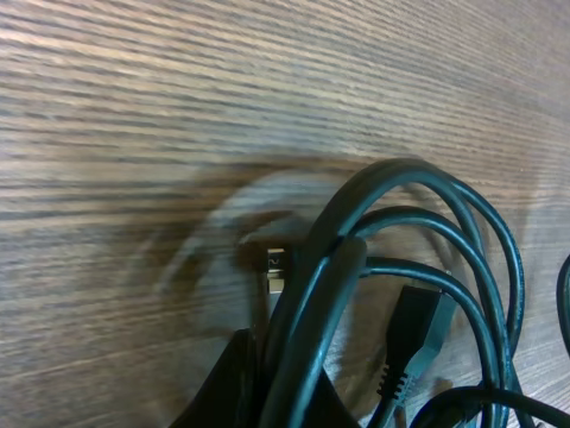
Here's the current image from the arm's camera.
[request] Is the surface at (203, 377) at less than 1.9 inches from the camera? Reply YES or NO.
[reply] NO
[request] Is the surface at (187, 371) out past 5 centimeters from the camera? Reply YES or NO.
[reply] YES
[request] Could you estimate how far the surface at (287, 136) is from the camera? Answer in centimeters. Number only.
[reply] 11.5
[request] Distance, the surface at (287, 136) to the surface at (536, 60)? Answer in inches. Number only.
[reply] 6.5
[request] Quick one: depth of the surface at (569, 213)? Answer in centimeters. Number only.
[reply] 24.7
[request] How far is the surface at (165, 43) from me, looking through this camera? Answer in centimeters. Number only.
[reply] 9.1
